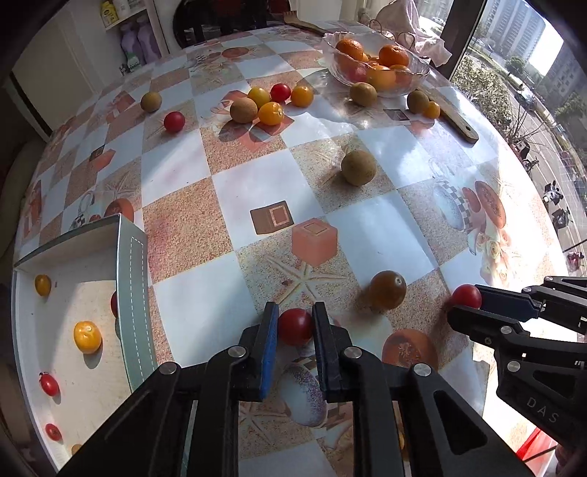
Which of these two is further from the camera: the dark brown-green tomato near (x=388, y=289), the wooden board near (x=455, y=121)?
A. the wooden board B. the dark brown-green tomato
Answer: A
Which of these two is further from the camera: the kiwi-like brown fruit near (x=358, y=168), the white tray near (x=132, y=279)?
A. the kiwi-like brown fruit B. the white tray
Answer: A
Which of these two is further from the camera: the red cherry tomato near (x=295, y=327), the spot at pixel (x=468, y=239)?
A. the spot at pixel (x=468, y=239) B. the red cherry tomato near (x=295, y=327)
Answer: A
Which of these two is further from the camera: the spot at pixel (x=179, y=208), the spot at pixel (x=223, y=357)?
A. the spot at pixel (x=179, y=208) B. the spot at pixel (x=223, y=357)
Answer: A
